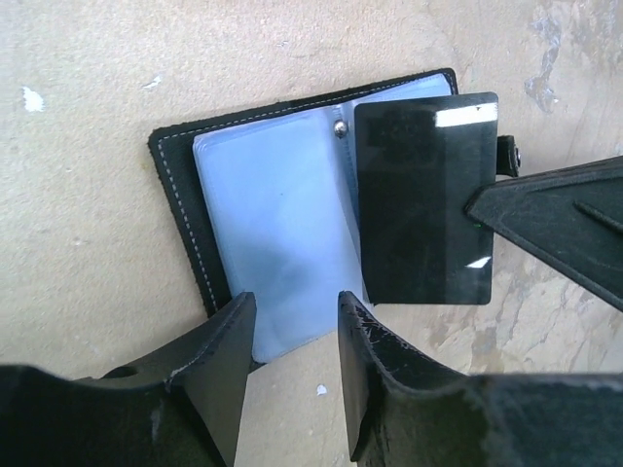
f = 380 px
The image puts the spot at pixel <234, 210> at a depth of 5.6 inches.
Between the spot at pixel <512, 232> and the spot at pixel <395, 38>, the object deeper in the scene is the spot at pixel <395, 38>.
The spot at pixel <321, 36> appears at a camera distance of 6.4 inches.
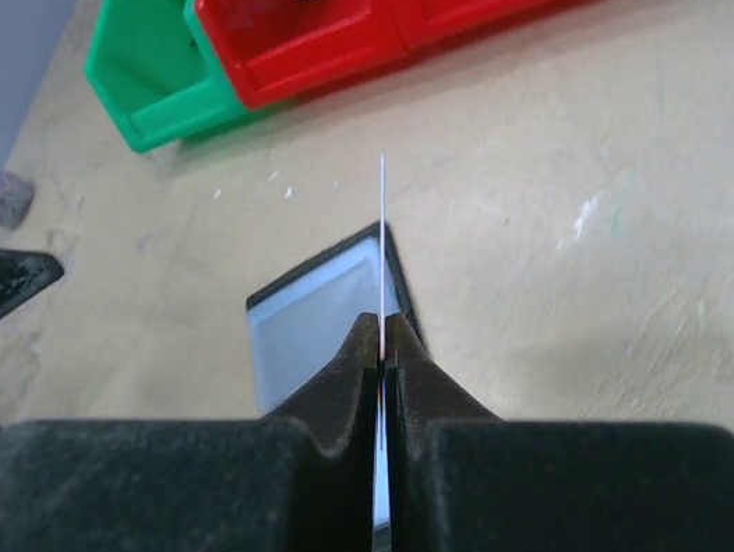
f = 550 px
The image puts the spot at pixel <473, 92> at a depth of 11.4 inches.
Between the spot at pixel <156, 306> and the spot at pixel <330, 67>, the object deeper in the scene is the spot at pixel <156, 306>.
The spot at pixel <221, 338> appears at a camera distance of 13.7 inches.
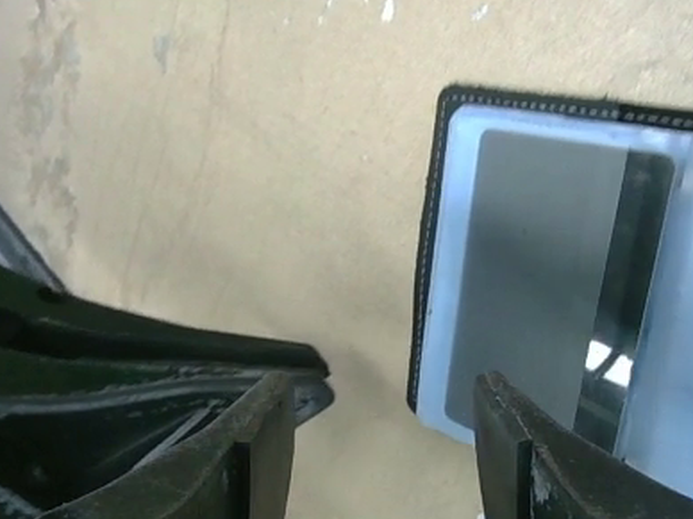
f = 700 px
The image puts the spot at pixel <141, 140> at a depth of 14.3 inches.
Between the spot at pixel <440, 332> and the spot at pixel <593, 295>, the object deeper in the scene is the spot at pixel <440, 332>.
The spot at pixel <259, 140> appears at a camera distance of 11.2 inches.
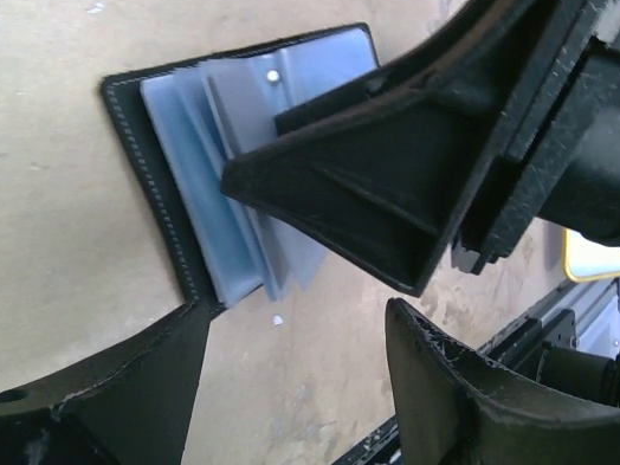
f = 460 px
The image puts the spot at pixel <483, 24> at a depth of 4.6 inches.
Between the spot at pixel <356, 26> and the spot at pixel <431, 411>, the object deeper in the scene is the spot at pixel <356, 26>.
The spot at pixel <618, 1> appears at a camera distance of 4.2 inches.
